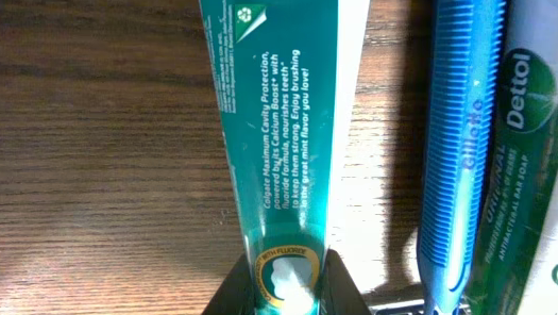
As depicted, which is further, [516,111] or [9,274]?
[9,274]

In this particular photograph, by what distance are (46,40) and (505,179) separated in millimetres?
102

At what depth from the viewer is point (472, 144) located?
0.071 meters

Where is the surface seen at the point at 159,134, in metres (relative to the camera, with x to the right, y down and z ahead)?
(-0.028, -0.005, 0.080)

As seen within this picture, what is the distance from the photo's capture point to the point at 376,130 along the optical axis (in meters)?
0.084

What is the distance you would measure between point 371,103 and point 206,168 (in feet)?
0.139

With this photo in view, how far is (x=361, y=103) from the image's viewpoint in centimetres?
8.1

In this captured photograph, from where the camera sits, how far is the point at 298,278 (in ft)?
0.235

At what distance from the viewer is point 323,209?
0.066 meters

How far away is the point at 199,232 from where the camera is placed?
0.092 meters

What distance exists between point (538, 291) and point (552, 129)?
34 mm

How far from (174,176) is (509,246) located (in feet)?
0.256

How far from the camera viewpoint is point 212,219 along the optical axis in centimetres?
9.0

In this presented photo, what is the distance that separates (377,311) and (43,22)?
114 millimetres

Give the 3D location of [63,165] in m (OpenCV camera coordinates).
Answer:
(-0.051, 0.002, 0.081)

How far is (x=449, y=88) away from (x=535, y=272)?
4.2 cm

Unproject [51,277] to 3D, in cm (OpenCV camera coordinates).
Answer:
(-6.2, 3.2, 9.3)

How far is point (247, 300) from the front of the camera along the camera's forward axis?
71mm

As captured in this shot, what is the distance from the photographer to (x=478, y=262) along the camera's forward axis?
0.085 metres

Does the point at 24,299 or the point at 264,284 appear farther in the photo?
the point at 24,299

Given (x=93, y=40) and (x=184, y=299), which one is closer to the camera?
(x=93, y=40)
